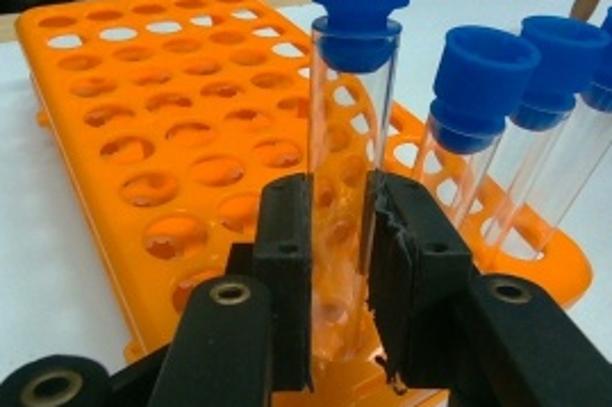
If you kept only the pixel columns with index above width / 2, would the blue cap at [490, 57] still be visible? yes
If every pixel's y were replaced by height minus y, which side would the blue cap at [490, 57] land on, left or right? right
